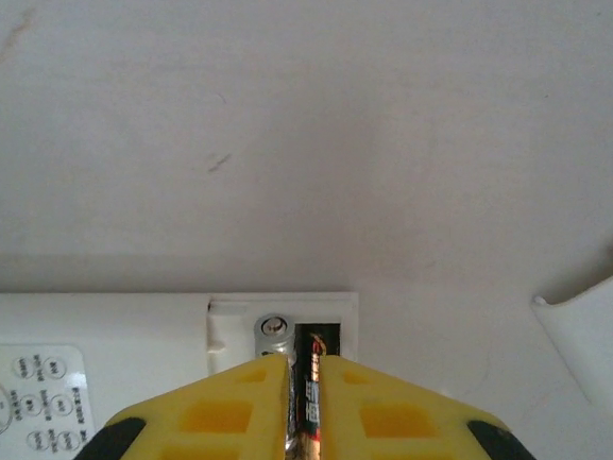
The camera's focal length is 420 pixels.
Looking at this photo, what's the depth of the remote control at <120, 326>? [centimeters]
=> 10.4 cm.
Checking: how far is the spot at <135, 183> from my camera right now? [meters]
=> 0.111 m.
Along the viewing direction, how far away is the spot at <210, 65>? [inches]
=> 4.1 in.
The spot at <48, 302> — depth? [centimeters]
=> 10.4 cm.
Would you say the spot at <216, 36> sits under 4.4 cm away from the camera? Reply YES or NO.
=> NO.
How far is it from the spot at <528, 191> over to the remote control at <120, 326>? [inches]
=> 4.3 in.
